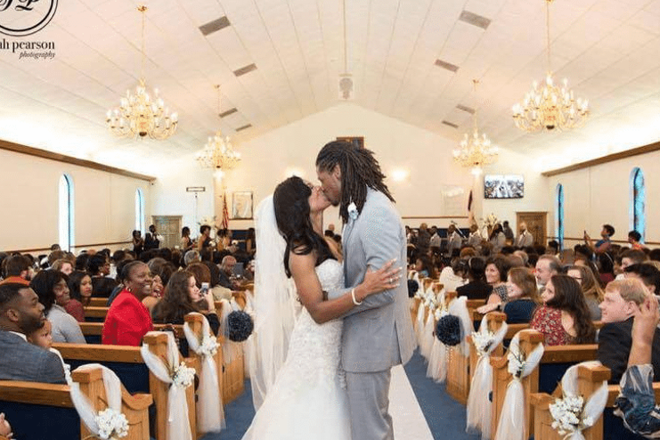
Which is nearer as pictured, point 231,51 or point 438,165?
point 231,51

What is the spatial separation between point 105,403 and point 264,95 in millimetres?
13776

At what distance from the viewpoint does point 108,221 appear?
17.0 m

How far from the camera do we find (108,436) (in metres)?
2.78

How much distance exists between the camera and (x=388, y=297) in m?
2.59

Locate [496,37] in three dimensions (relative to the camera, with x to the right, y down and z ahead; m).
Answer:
(2.63, -2.87, 10.14)

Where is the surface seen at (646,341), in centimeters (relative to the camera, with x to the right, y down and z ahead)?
(116, 44, 230)

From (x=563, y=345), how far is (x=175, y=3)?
6960 mm

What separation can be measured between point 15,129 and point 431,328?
9072 mm

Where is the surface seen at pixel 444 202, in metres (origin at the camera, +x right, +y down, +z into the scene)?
(3.66, -0.55, 20.29)

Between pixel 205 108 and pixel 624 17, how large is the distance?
968cm

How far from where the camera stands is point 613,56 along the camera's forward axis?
978cm

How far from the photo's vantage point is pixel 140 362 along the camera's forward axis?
371cm

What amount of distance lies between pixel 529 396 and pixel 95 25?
25.0 feet

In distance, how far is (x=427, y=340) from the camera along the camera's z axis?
7.17 meters

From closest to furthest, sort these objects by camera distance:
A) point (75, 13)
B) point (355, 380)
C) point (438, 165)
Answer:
point (355, 380), point (75, 13), point (438, 165)

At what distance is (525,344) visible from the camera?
11.5 ft

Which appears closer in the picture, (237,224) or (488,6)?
(488,6)

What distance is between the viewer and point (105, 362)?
3.76 metres

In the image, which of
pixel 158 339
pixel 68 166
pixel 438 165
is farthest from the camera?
pixel 438 165

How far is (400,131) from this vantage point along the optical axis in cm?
2031

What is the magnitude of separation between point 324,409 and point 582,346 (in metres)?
1.61

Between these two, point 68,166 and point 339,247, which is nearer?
point 339,247
